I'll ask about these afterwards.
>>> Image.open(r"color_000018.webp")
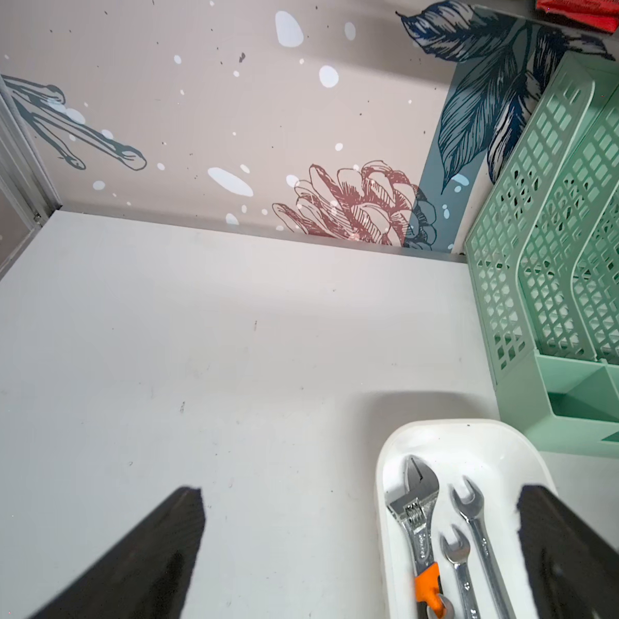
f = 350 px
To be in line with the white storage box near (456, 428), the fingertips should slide 9.4 cm right.
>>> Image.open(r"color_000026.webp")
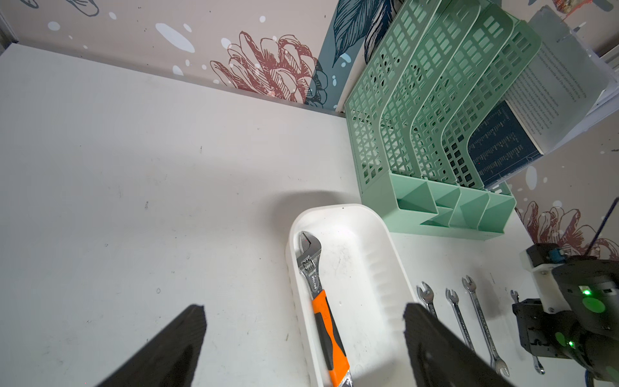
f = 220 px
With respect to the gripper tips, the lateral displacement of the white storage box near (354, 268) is 8.2 cm right.
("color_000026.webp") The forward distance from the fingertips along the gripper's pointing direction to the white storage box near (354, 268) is 20.7 cm.
